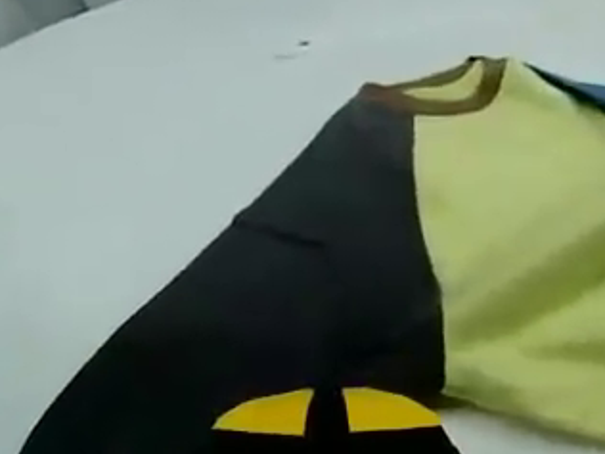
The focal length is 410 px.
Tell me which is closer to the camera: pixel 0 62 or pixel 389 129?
pixel 389 129

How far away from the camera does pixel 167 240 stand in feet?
0.645

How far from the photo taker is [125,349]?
0.143 m

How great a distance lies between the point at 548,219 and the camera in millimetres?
164

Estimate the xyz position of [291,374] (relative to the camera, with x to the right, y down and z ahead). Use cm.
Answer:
(-0.4, 4.9, 13.0)

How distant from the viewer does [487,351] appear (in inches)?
5.30

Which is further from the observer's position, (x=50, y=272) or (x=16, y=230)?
(x=16, y=230)

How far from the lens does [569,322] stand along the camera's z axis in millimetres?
134

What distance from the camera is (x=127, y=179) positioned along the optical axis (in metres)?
0.237

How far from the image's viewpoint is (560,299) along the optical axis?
14.1cm

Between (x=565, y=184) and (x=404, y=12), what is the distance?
357mm

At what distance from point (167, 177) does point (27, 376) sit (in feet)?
0.456

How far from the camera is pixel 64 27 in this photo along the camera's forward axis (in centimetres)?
62.3

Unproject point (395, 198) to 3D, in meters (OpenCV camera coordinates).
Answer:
(0.045, -0.014, 0.193)

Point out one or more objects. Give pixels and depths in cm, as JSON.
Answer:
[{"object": "dark grey sleeve", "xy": [280, 305], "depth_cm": 15.2}, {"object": "white table", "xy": [89, 152], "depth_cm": 26.5}]

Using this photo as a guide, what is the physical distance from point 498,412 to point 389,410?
0.056m

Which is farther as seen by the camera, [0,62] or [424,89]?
[0,62]

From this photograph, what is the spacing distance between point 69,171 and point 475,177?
10.25 inches
